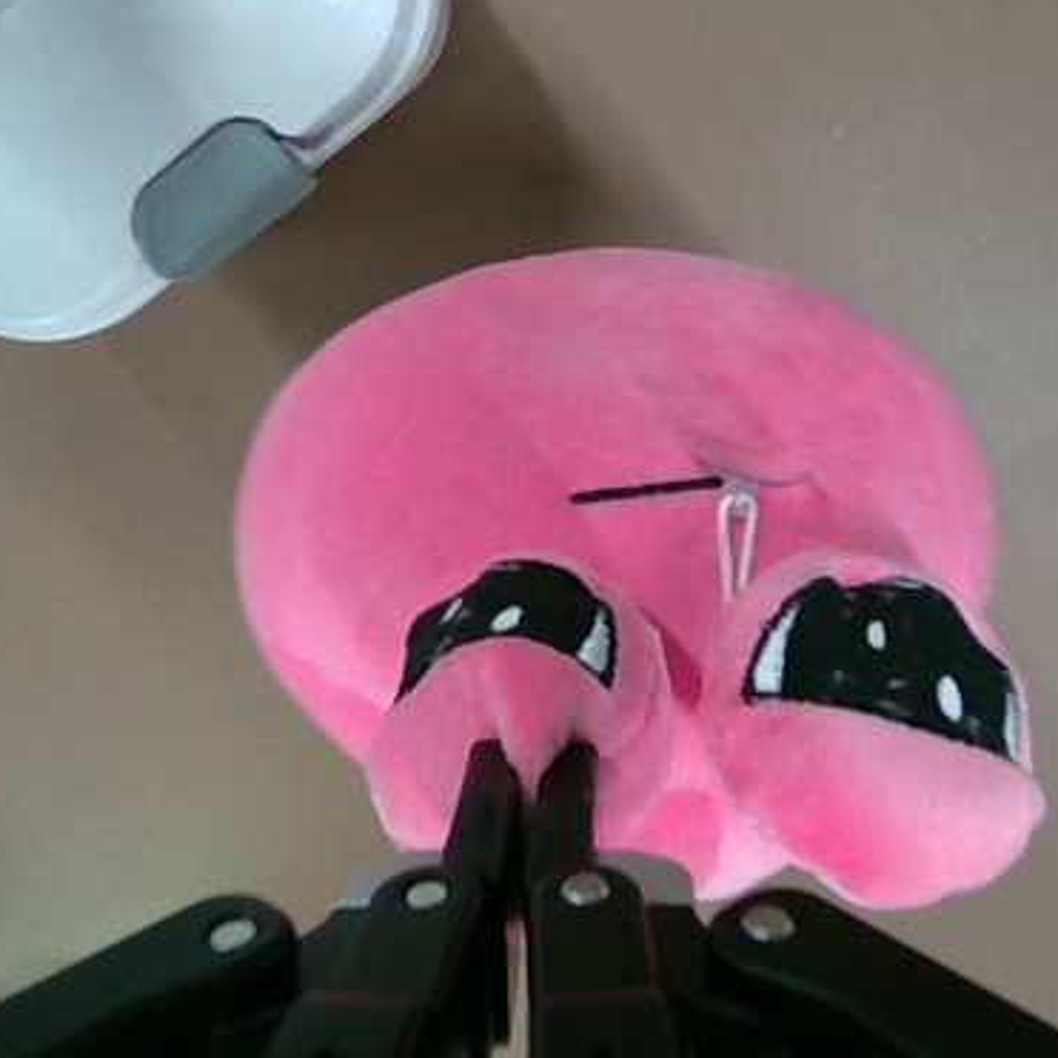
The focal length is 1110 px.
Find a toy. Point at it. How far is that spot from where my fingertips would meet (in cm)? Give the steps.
Where the fingertips would meet: pixel (533, 802), depth ≈ 16.4 cm
Toy: pixel (640, 503), depth ≈ 20.8 cm
Forward = object depth - fingertip depth = 20.8 - 16.4 = 4.4 cm
Right of the fingertips ≈ 1.7 cm
Down from the fingertips ≈ -4.0 cm
Straight-line distance = √(forward² + right² + down²) = √(4.4² + 1.7² + (-4.0)²) = 6.2 cm
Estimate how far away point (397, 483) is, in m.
0.215
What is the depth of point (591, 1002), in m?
0.093
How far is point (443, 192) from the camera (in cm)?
52.5
